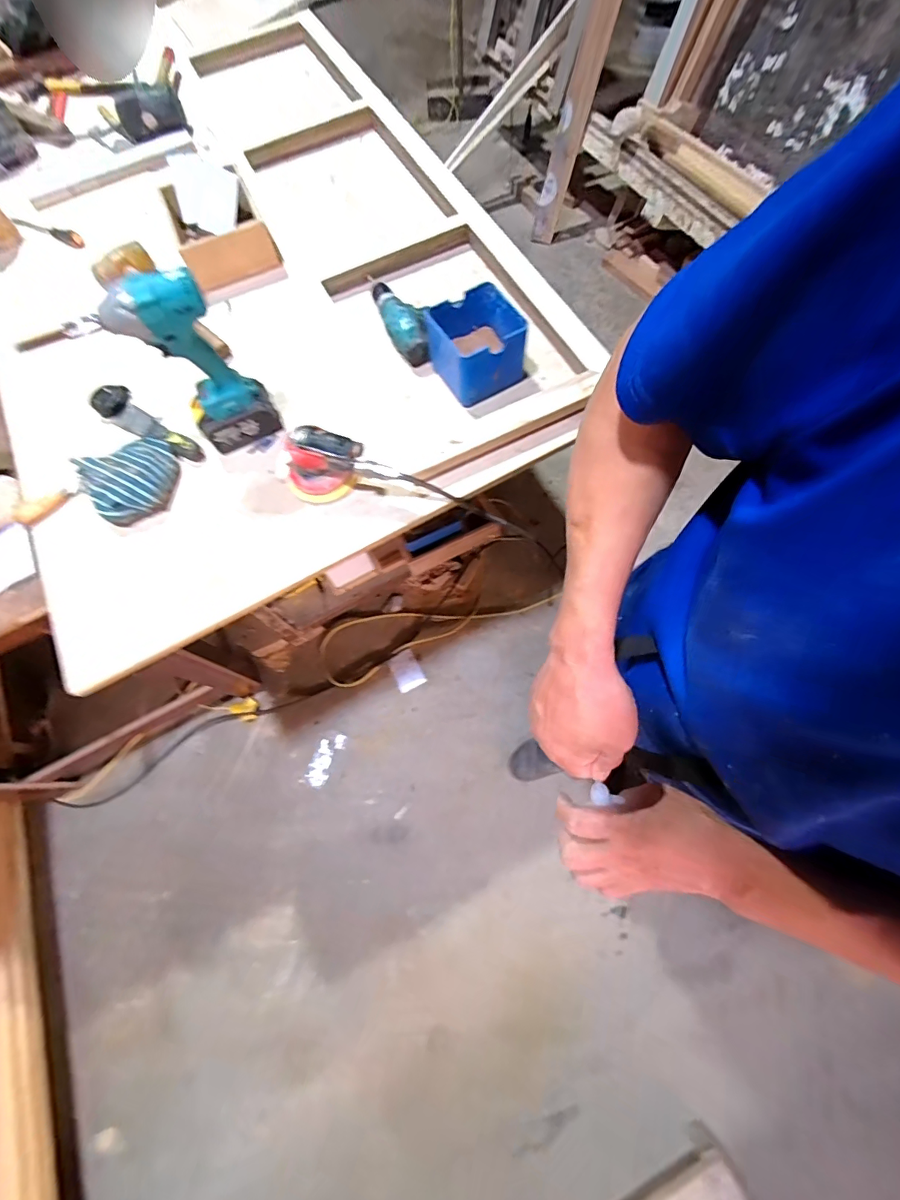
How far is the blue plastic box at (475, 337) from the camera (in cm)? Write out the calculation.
Opposite edges: (445, 301), (489, 399)
True span ~ 17.7 cm
Span in pixels = sqrt((489 - 445)**2 + (399 - 301)**2) = 107 px
Focal length ~ 460 px
Distance = focal length * true span / span in pixels = 460 * 17.7 / 107 = 76.1 cm
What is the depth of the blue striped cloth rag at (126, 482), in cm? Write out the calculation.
Opposite edges: (82, 493), (179, 461)
True span ~ 16.0 cm
Span in pixels = sqrt((179 - 82)**2 + (493 - 461)**2) = 102 px
Distance = focal length * true span / span in pixels = 460 * 16.0 / 102 = 72.2 cm
